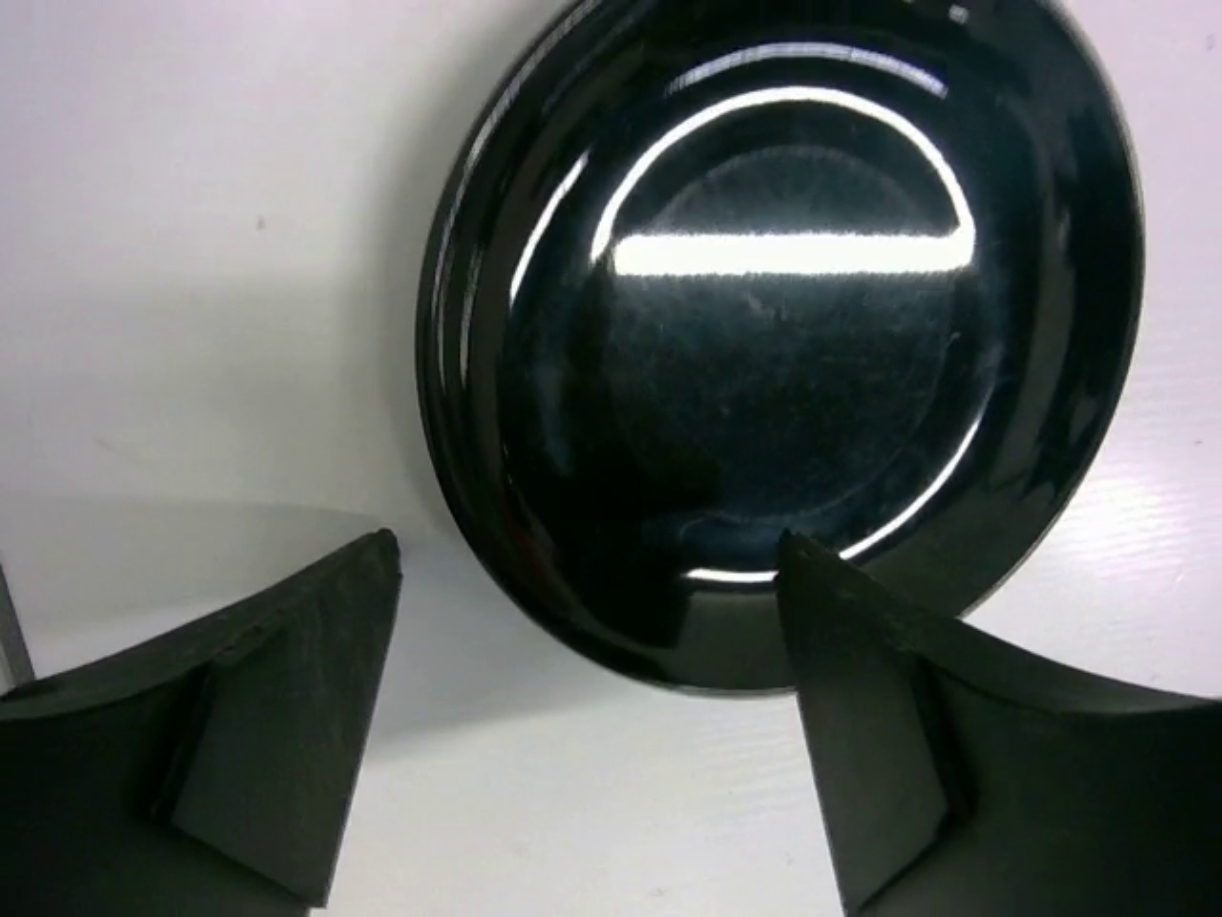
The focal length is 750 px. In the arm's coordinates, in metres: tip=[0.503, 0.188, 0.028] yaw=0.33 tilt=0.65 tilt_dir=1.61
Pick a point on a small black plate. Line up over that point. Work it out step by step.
Small black plate: at (764, 325)
Going straight down, the gripper lands at: (583, 551)
Offset right in the image ≈ 0.037 m
Offset up in the image ≈ 0.043 m
Image right, in the arm's axes = (cos(yaw), sin(yaw)) = (cos(0.33), sin(0.33)) = (0.946, 0.324)
Image up, in the arm's axes = (-sin(yaw), cos(yaw)) = (-0.324, 0.946)
Move = offset right × image right + offset up × image up = 0.037 × (0.946, 0.324) + 0.043 × (-0.324, 0.946) = (0.021, 0.053) m
Target = tip + move = (0.503, 0.188) + (0.021, 0.053) = (0.524, 0.241) m
Distance to move = √(0.021² + 0.053²) = 0.057 m
Lined up before moving (within 0.02 m)? 0.057 ≥ 0.02, so no
